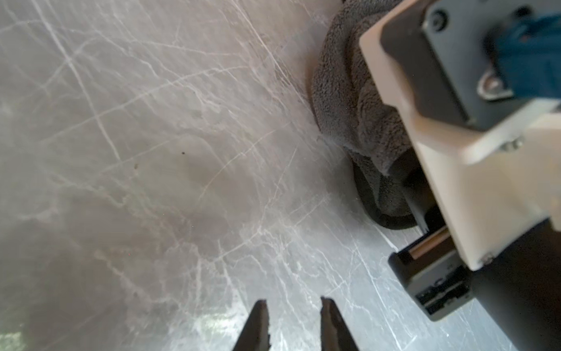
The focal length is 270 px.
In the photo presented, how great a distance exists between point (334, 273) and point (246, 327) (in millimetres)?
105

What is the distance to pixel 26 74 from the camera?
108 mm

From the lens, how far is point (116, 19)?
0.12 m

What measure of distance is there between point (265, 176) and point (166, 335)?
0.08 m

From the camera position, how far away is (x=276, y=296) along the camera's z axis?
15.3cm

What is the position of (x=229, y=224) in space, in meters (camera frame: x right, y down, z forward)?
(-0.026, 0.023, 0.143)

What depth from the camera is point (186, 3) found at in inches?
5.57

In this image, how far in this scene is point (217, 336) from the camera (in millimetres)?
135

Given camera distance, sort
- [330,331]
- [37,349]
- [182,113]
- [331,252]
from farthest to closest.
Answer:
[331,252]
[182,113]
[37,349]
[330,331]

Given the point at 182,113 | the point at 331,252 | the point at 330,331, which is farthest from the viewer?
the point at 331,252

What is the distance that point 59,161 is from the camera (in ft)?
0.36

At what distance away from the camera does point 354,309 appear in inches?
7.09

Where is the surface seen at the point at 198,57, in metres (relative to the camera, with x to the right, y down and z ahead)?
(-0.042, -0.059, 0.143)

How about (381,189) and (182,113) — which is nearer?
(182,113)

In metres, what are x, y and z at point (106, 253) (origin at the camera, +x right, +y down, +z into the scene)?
(-0.070, 0.029, 0.116)

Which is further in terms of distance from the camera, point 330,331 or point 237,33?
point 237,33

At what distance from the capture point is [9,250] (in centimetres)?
10.3

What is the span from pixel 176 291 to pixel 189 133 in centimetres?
6.9

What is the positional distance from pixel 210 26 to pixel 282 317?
0.15 metres

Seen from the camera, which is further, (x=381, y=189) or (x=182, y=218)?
(x=381, y=189)

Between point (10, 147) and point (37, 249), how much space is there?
0.118 ft

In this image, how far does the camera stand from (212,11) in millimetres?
148
